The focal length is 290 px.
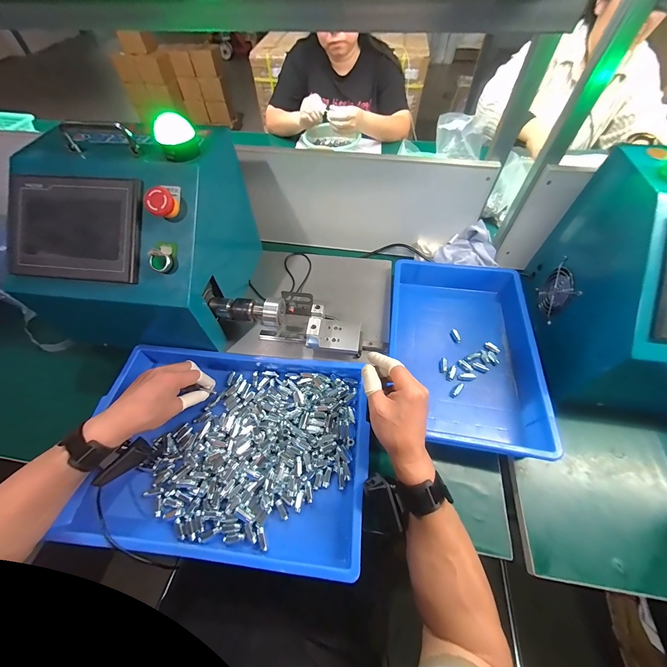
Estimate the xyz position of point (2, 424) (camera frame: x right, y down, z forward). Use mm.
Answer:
(-647, 179, 558)

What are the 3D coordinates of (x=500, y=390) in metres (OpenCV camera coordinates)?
(0.295, 0.101, 0.504)

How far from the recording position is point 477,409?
49.0 cm

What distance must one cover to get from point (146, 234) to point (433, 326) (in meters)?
0.519

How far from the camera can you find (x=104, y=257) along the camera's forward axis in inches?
16.00

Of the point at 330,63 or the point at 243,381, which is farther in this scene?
the point at 330,63

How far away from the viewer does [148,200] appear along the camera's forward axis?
385 mm

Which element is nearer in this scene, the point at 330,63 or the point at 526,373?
the point at 526,373

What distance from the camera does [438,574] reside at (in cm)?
33.5

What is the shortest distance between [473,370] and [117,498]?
60.4cm

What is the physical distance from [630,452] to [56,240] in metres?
0.925

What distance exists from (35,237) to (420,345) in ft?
2.133

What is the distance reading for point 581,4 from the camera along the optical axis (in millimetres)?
299

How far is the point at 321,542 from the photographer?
0.389 m

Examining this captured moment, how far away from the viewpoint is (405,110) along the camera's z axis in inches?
40.44

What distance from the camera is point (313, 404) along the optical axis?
0.479 metres

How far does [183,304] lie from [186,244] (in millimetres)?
85

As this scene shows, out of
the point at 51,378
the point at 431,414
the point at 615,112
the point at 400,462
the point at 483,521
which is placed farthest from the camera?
the point at 615,112

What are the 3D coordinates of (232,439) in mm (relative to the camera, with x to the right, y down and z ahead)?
(-157, 166, 446)

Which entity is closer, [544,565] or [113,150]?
[544,565]

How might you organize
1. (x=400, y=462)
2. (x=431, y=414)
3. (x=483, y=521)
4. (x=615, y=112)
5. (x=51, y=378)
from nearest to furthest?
1. (x=400, y=462)
2. (x=483, y=521)
3. (x=431, y=414)
4. (x=51, y=378)
5. (x=615, y=112)

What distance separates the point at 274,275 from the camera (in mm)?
638

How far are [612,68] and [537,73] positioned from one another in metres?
0.093
